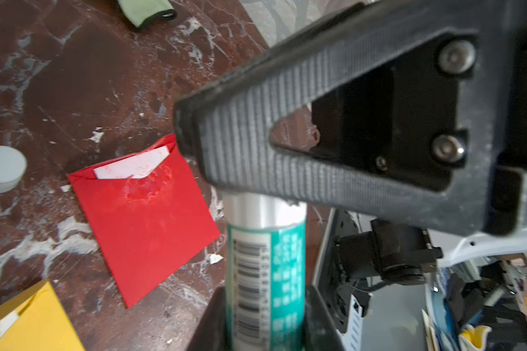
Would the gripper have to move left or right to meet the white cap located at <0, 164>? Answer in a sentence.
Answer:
In this image, the white cap located at <0, 164> sits on the gripper's left.
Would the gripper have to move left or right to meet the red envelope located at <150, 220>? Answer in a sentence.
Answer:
In this image, the red envelope located at <150, 220> sits on the gripper's left.
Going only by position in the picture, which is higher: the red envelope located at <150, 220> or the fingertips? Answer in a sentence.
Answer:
In the picture, the red envelope located at <150, 220> appears higher than the fingertips.
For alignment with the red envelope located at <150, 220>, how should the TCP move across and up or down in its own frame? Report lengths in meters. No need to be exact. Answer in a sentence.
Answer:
To line the gripper up with the red envelope located at <150, 220> in its own frame, it should move 0.11 m left and 0.08 m down.
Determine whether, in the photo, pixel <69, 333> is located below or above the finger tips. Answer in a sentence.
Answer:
Pixel <69, 333> appears below the finger tips in the photo.
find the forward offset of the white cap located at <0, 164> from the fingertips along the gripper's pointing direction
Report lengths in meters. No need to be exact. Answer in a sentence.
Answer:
Counting only the direction the gripper points, the white cap located at <0, 164> is ahead of the jaw tips by 0.08 m.
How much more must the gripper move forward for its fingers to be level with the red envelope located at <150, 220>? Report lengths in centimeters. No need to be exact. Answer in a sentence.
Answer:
Depth-wise, along the approach, the red envelope located at <150, 220> lies in front of the fingers by 13 cm.
